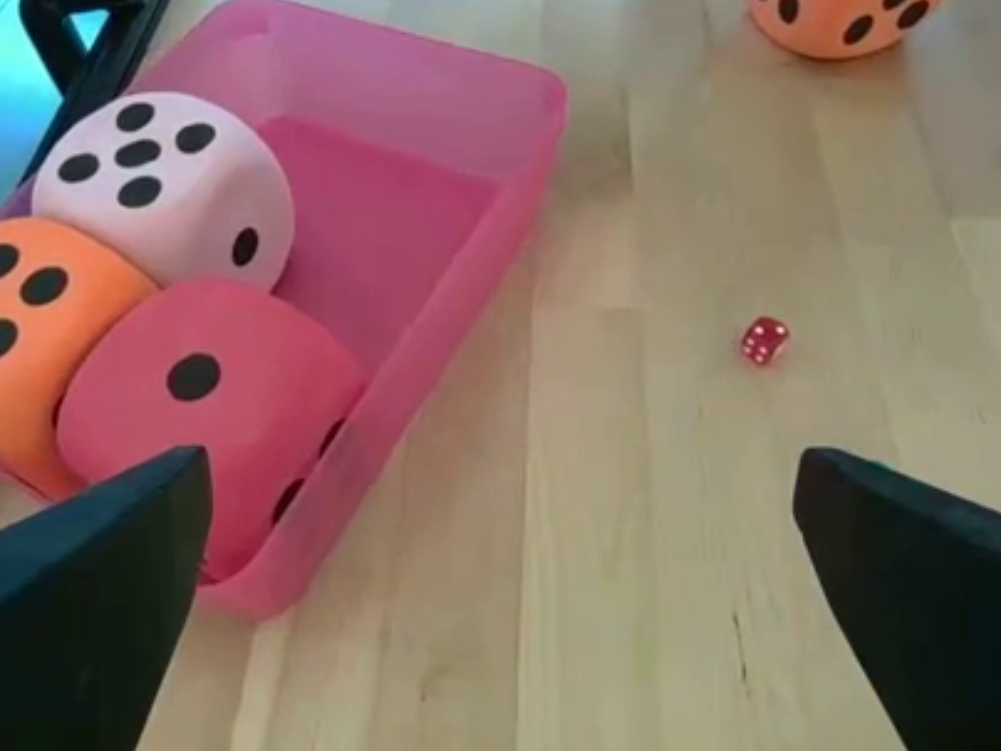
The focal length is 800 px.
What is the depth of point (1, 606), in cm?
6.4
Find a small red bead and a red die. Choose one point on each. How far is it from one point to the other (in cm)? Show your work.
Small red bead: pixel (764, 340), depth: about 32.5 cm
Red die: pixel (216, 397), depth: about 24.2 cm
Gap in the image plane: about 20.2 cm
Depth gap = 32.5 - 24.2 = 8.3 cm
Straight-line distance = sqrt(gap in the image plane^2 + depth gap^2) = sqrt(20.2^2 + 8.3^2) = 21.8 cm
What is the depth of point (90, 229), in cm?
28.8
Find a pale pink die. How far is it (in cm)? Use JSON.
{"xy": [167, 182], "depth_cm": 29.3}
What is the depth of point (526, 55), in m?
0.471
